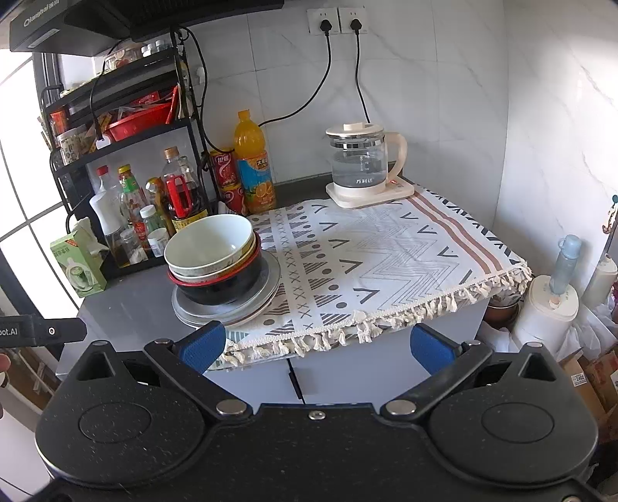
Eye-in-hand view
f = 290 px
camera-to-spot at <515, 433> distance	41mm.
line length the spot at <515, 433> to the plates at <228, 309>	422mm.
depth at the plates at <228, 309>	422mm.
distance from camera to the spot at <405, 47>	679mm.
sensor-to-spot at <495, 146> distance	950mm.
